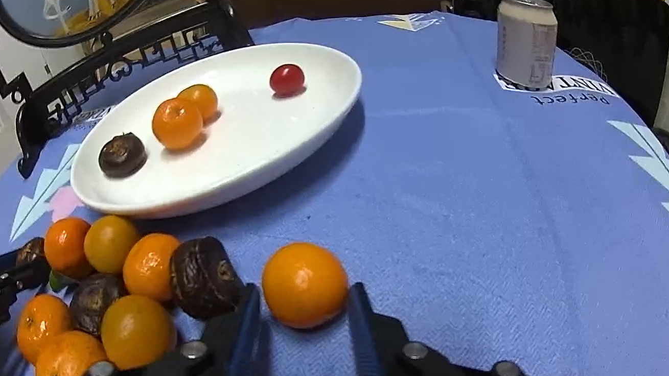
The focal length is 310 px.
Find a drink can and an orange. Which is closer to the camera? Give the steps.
Drink can: pixel (528, 23), depth ≈ 18.8 cm
Orange: pixel (303, 277), depth ≈ 11.6 cm
Comparison: 11.6 < 18.8
Closer: orange
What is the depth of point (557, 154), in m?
0.17
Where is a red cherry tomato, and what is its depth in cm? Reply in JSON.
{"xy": [286, 81], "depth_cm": 25.4}
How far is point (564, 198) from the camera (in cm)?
14.3
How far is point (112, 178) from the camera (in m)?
0.23
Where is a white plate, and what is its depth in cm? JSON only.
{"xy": [261, 136], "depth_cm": 23.2}
